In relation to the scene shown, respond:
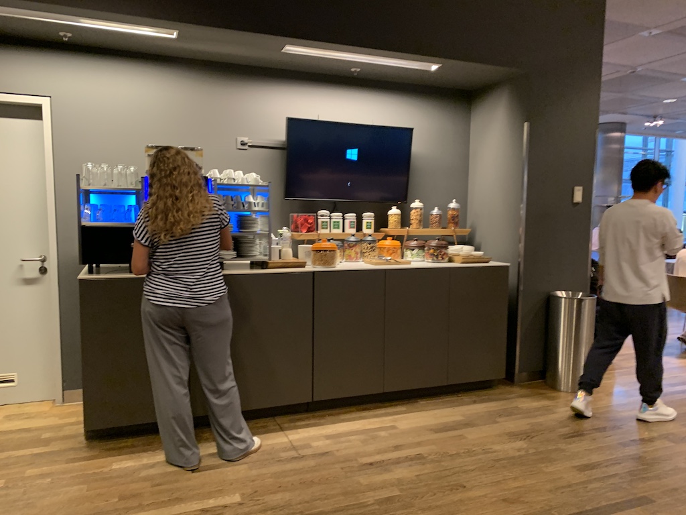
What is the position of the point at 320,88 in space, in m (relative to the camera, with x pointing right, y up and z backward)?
(-0.17, 1.25, -3.73)

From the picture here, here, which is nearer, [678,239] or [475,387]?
[678,239]

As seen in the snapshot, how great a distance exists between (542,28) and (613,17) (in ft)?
2.85

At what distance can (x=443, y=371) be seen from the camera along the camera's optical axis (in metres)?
3.53

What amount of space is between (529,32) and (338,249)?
2063 mm

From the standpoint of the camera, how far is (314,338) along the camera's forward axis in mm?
3168

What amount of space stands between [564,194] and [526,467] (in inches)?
84.6

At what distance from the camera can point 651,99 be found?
6418 mm

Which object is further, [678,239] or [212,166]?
[212,166]

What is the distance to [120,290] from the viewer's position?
8.99 feet

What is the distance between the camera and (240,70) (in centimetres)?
353

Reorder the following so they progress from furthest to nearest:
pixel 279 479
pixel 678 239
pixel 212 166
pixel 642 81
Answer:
pixel 642 81 > pixel 212 166 > pixel 678 239 > pixel 279 479

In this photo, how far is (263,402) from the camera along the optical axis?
10.1 ft

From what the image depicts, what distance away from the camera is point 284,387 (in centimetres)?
312

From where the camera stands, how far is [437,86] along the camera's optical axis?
13.3 ft

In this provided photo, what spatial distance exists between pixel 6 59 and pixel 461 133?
325 centimetres

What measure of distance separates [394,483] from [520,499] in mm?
569

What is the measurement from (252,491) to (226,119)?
7.91ft

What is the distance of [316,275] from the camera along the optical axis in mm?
3139

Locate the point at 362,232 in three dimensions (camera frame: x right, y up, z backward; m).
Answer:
(0.15, 0.19, -3.82)

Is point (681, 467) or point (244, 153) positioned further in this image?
point (244, 153)

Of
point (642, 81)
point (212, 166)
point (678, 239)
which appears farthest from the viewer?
point (642, 81)

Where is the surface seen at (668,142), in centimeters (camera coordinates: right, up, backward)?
(573, 202, -883)
